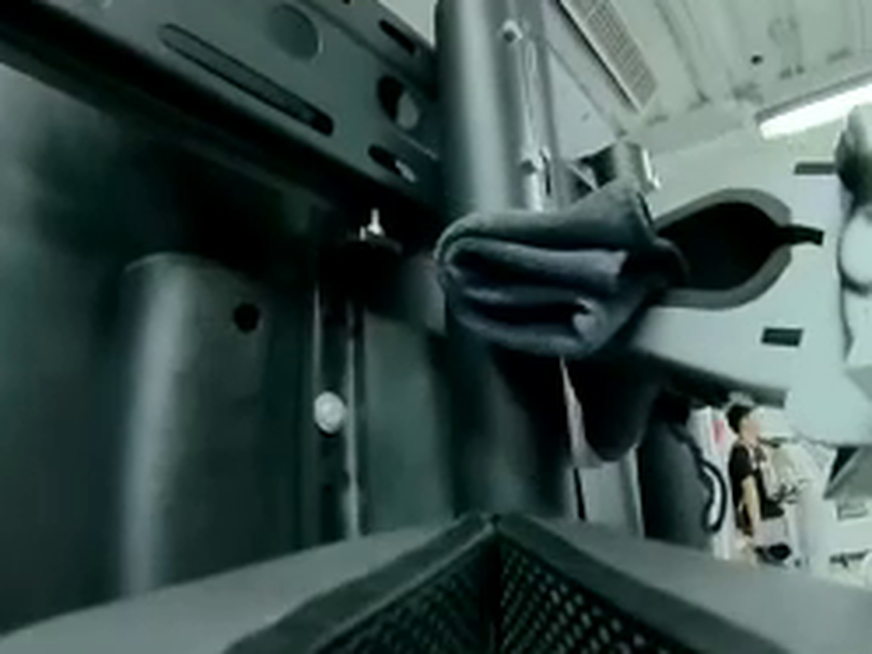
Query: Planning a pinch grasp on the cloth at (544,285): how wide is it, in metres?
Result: 0.046 m.
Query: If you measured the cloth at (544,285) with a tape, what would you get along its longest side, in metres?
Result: 0.079 m.
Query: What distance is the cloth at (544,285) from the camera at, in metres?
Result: 0.167 m.
